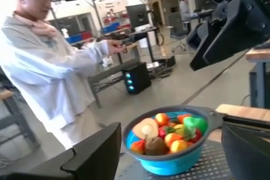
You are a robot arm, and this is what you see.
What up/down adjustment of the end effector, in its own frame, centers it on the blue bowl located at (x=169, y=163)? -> 0.18 metres down.
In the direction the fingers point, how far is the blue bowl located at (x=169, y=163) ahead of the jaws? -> About 0.21 metres.
